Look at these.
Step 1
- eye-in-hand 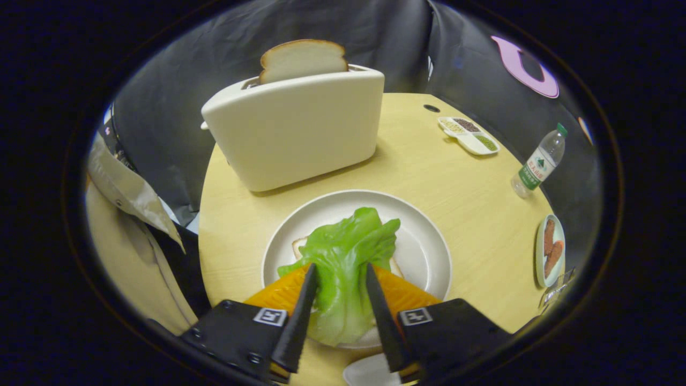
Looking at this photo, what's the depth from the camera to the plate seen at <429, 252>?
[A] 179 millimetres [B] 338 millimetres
[A] 179 millimetres
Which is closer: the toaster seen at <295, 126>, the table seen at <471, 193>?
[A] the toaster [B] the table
[A] the toaster
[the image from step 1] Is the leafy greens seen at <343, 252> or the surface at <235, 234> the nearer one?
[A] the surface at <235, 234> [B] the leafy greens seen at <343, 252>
[B] the leafy greens seen at <343, 252>
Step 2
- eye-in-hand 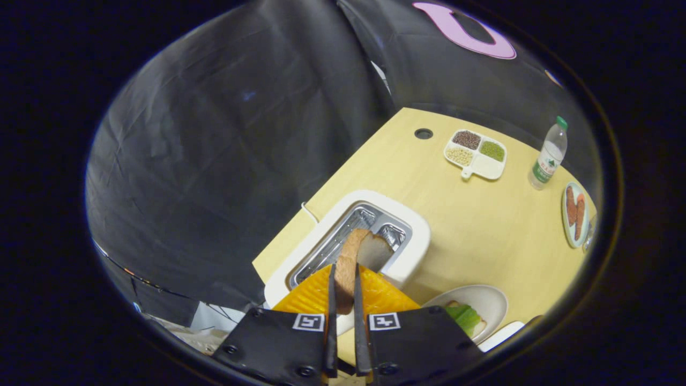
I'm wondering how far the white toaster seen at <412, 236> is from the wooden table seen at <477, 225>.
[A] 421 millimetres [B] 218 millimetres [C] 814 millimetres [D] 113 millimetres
[B] 218 millimetres
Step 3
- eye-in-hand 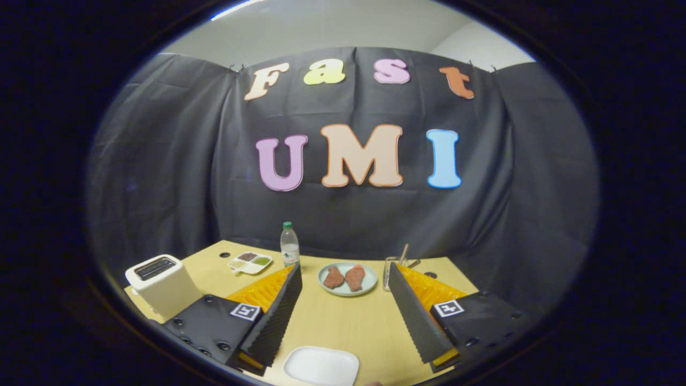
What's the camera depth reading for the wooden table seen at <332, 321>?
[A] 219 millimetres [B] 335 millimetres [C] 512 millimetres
[B] 335 millimetres
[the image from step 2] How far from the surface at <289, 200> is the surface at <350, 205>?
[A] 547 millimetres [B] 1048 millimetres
[A] 547 millimetres
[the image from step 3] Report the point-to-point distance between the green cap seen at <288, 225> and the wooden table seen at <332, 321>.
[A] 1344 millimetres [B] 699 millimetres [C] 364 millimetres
[C] 364 millimetres
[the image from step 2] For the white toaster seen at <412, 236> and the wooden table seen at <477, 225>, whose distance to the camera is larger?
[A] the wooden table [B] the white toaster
[A] the wooden table
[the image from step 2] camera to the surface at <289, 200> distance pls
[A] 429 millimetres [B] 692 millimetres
[B] 692 millimetres
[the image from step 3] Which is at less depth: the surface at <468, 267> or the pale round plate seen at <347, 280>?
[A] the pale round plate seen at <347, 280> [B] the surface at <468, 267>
[A] the pale round plate seen at <347, 280>
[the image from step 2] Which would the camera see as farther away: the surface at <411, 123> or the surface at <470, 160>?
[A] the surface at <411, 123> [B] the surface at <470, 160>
[A] the surface at <411, 123>
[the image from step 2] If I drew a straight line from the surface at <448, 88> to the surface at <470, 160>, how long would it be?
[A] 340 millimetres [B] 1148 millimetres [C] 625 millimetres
[A] 340 millimetres
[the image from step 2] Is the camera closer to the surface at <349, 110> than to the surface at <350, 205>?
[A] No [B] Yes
[A] No
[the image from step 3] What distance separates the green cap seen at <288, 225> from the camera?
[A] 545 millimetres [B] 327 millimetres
[A] 545 millimetres
